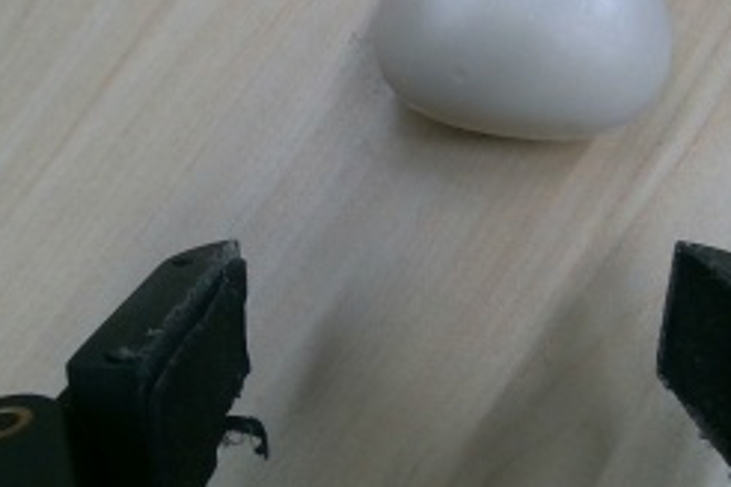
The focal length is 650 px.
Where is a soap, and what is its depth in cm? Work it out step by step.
Position in the image: (533, 13)
Endpoints: (375, 14), (667, 14)
Size in the image = 667 - 375 = 292 px
True size ≈ 4.9 cm
Distance from the camera = focal length · true size / size in the image = 650 · 4.9 / 292 = 10.9 cm
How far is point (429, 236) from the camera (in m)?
0.127
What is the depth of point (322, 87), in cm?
13.6
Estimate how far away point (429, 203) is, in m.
0.129
